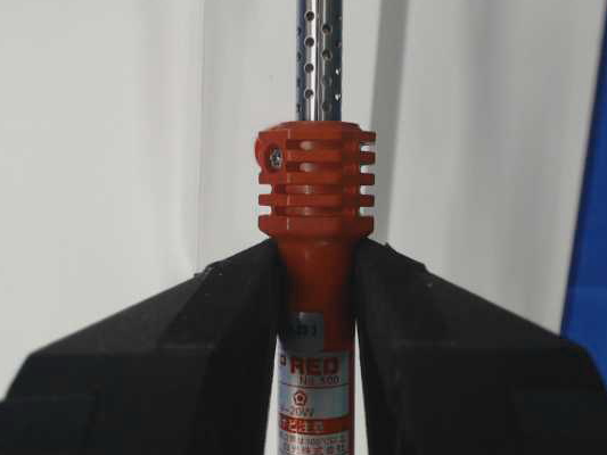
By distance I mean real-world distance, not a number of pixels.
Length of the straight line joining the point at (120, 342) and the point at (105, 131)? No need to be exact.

189 millimetres

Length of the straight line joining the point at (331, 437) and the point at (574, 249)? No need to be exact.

174 millimetres

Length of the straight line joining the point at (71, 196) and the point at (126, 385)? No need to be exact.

204 millimetres

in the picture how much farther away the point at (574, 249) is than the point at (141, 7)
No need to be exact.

40 millimetres

